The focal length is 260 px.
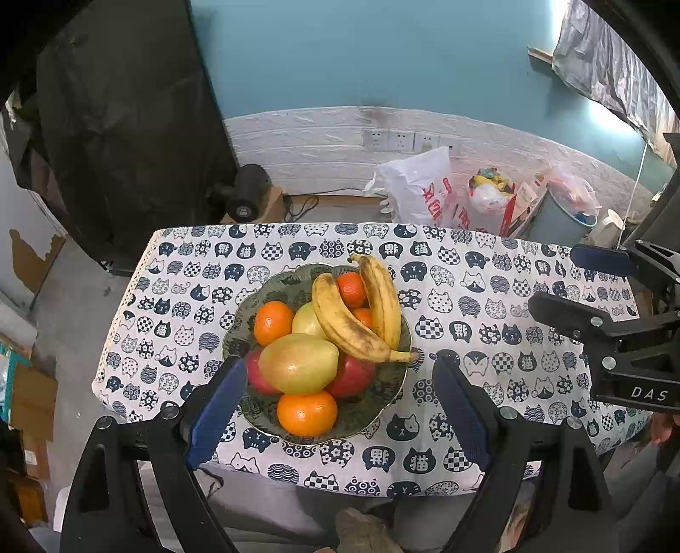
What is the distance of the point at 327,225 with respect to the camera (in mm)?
451

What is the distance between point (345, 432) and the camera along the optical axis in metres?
0.245

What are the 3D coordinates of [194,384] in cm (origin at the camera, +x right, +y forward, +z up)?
(-22.0, 33.6, -14.9)

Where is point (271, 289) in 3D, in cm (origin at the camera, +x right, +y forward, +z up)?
(-9.9, 37.9, -0.3)

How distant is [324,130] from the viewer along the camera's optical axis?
2.546 feet

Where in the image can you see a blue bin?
(565, 217)

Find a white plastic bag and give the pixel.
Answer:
(418, 191)

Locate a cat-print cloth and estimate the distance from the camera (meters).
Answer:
(489, 298), 0.370 meters

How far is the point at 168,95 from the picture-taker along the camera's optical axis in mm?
450

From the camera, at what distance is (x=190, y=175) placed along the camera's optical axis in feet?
2.163

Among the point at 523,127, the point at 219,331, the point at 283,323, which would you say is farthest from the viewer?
the point at 523,127

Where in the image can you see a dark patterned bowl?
(382, 395)

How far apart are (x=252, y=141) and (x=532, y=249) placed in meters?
0.937

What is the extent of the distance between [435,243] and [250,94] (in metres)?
0.775

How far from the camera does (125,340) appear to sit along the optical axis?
36.8 centimetres

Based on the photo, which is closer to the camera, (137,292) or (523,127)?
(137,292)

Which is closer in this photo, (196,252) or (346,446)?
(346,446)

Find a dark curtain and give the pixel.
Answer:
(128, 127)

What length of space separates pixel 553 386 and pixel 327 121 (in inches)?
36.25

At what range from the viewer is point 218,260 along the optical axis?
17.98 inches

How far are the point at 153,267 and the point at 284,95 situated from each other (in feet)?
2.156

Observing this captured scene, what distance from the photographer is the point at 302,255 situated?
43.9 centimetres

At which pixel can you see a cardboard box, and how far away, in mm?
(272, 206), 920 mm
